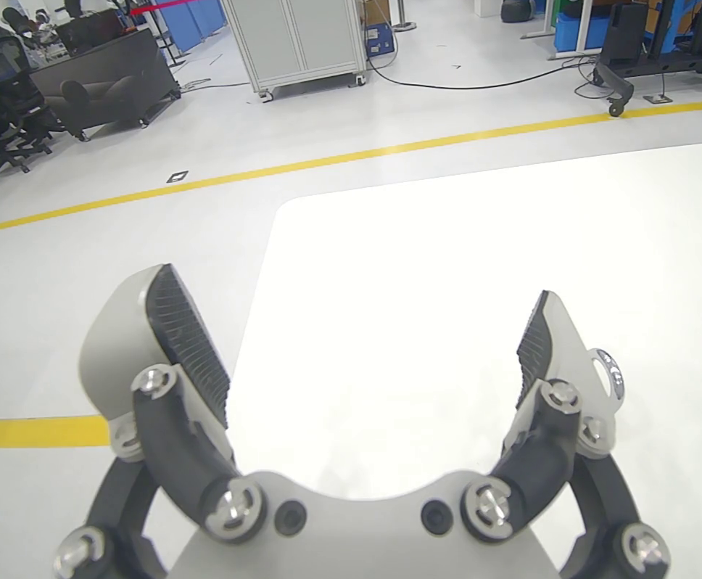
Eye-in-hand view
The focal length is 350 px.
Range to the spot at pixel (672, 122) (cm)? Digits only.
157.0
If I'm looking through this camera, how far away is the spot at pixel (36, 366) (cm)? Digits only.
136.7
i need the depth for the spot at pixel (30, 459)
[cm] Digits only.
104.9
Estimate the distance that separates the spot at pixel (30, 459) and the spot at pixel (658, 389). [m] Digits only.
1.514
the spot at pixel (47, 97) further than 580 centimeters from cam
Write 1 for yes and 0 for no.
0
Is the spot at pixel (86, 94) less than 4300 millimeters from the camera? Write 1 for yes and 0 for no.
1
